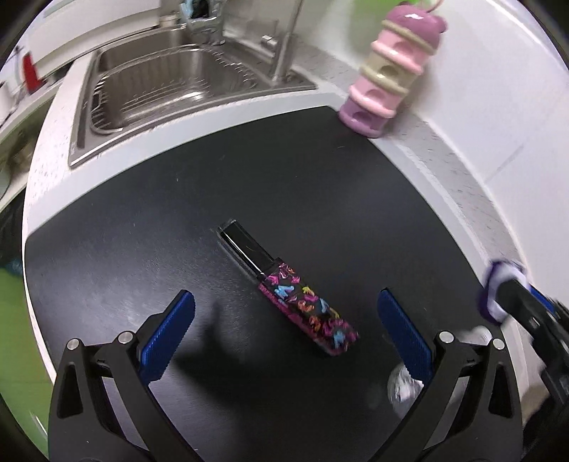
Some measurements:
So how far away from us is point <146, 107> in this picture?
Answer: approximately 403 millimeters
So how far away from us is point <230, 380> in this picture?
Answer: approximately 121 millimeters
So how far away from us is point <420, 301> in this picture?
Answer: approximately 180 millimeters
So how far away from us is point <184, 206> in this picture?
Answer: approximately 171 millimeters
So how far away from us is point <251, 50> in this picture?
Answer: approximately 385 millimeters
